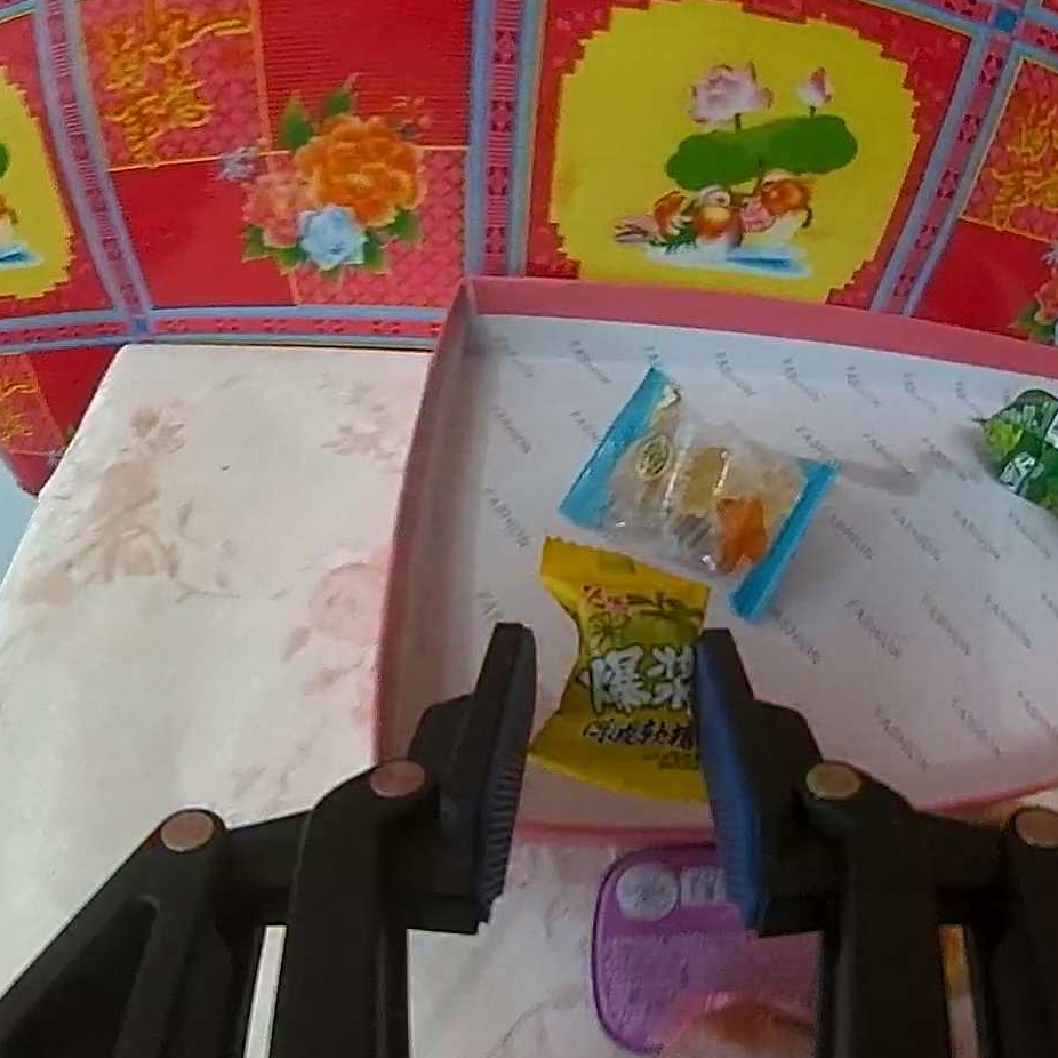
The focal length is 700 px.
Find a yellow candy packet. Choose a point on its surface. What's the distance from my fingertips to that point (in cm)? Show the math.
Where the fingertips would meet: at (604, 647), depth ≈ 13.1 cm
Yellow candy packet: at (624, 671), depth ≈ 11.5 cm
Ahead = object depth − fingertip depth = 11.5 − 13.1 = -1.6 cm
Right of the fingertips ≈ 0.3 cm
Down from the fingertips ≈ 0.0 cm
Distance = √(ahead² + right² + down²) = √((-1.6)² + 0.3² + 0.0²) = 1.6 cm
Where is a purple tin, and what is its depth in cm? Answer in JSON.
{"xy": [658, 955], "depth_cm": 11.6}
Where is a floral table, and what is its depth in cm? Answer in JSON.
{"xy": [176, 600], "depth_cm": 16.8}
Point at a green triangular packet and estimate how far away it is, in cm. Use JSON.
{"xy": [1046, 455], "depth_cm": 21.6}
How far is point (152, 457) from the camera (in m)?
0.197
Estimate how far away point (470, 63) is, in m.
0.175
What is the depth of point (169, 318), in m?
0.232
